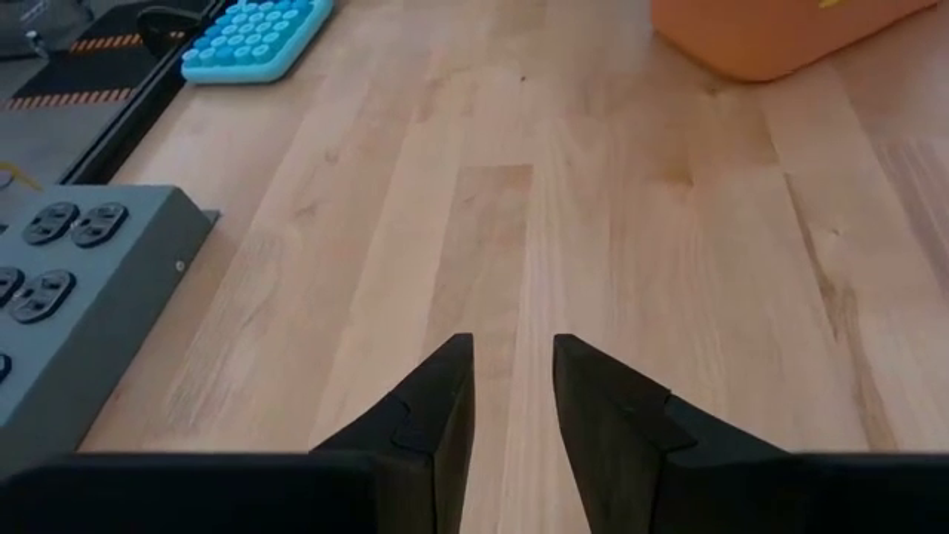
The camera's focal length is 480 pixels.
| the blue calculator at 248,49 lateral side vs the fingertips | left |
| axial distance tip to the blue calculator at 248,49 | 0.357 m |
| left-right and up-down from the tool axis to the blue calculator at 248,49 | left: 0.211 m, up: 0.096 m |
